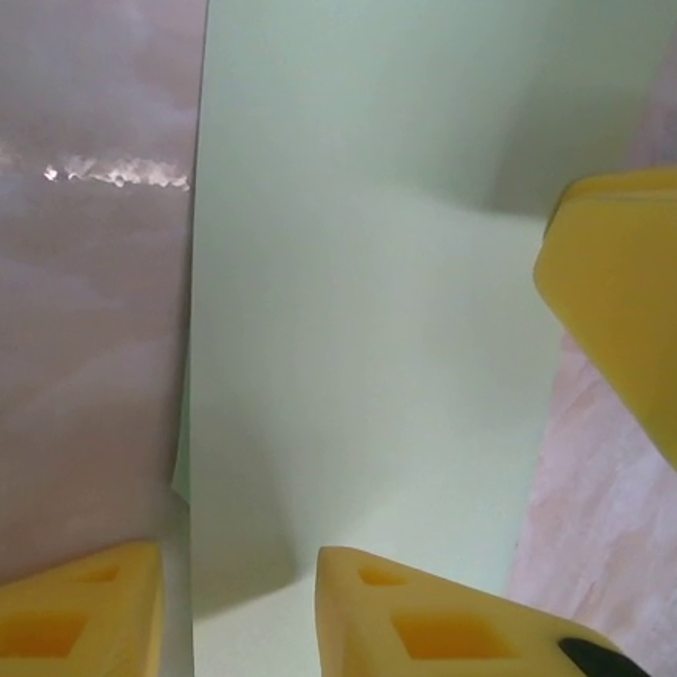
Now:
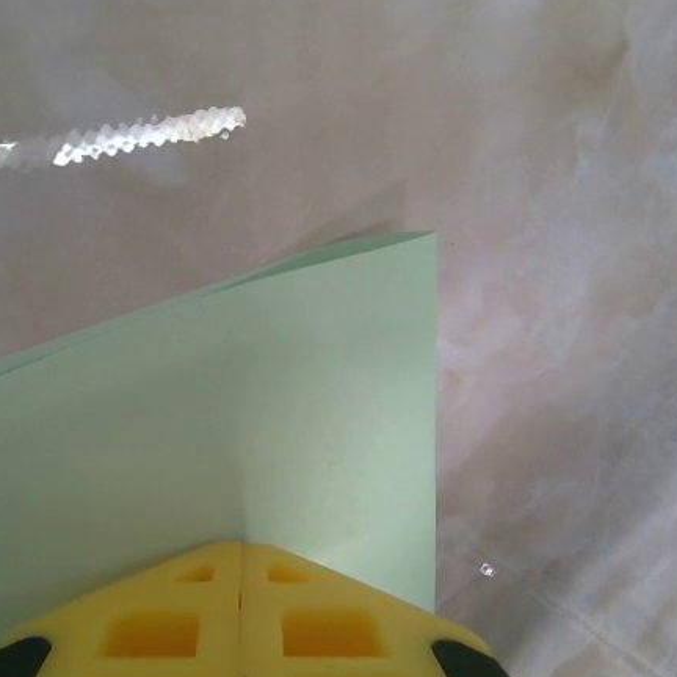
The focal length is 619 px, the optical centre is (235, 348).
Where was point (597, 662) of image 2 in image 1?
[639, 554]
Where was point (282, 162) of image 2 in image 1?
out of view
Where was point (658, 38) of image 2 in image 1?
out of view
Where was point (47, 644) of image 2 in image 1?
on the gripper
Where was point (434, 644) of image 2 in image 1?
on the gripper
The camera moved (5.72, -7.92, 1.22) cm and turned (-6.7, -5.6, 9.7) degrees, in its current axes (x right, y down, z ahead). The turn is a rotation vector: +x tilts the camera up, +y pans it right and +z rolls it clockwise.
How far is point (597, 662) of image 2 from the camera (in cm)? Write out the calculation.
Same point in image 1: (639, 554)
Lens distortion: small
Without the rotation = (639, 554) rotated by (6.7, 5.6, -9.7) degrees = (744, 410)
Disparity in y = 410 - 662 = -252 px
Pixels from centre = 410 - 348 = 62 px
Depth = (focal length * move down - pixels from centre * move ahead) / disparity = (619 * (-7.92) - 62 * 1.22) / (-252) = (-4902.48 - 75.64) / (-252) = -4978.12 / (-252) = 19.8 cm
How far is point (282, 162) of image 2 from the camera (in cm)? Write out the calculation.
Same point in image 1: out of view, so can't triangulate
Depth: about 7.5 cm
